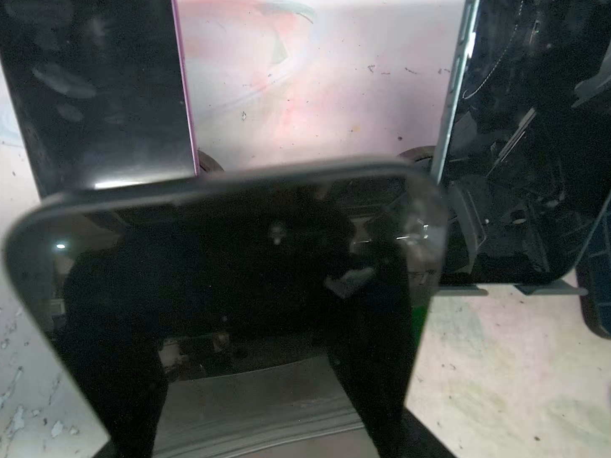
- farther item, the point at (x=459, y=254) vs the point at (x=568, y=281): The point at (x=568, y=281)
- the point at (x=555, y=192) z-depth: 12.8 cm
- the point at (x=400, y=57) distance to camera: 25.1 cm
- depth reading for the point at (x=190, y=158): 12.2 cm
- the point at (x=399, y=98) distance from viewpoint: 23.7 cm
- the point at (x=190, y=158) → the point at (x=568, y=281) length: 22.9 cm
- the point at (x=35, y=356) z-depth: 15.1 cm
- the point at (x=555, y=192) ↔ the point at (x=35, y=356) distance: 28.2 cm
